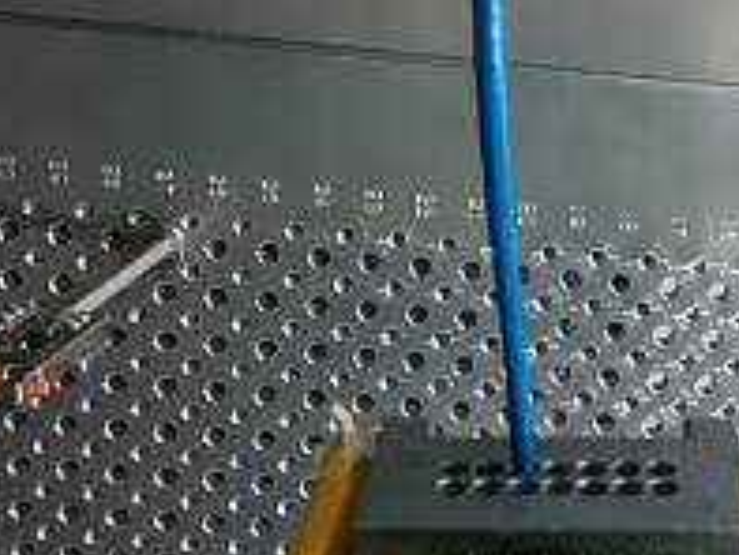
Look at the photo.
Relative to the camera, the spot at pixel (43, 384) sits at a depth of 31 cm.
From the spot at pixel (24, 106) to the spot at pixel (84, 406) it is 12 cm.
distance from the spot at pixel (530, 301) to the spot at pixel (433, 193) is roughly 6 cm
